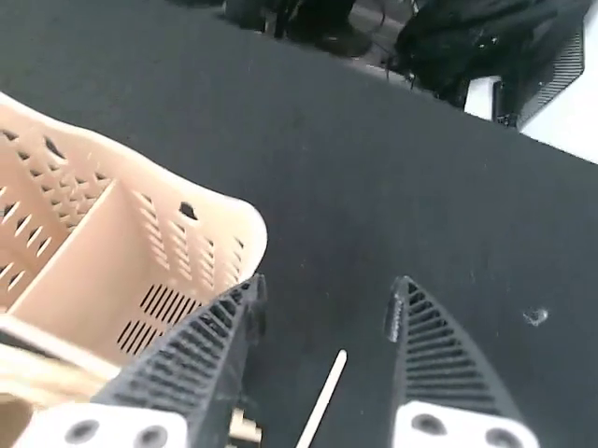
(1) Identify whichever of pixel (x=143, y=391) and pixel (x=181, y=269) lies farther from the camera.
a: pixel (x=181, y=269) b: pixel (x=143, y=391)
Solution: a: pixel (x=181, y=269)
(2) Is pixel (x=112, y=259) more in the foreground than pixel (x=583, y=392)?
a: No b: Yes
Solution: b: Yes
(3) Taking depth into account, what's the distance between pixel (x=37, y=42) and pixel (x=181, y=269)?
a: 11.6 centimeters b: 24.5 centimeters c: 110.3 centimeters d: 52.0 centimeters
Solution: b: 24.5 centimeters
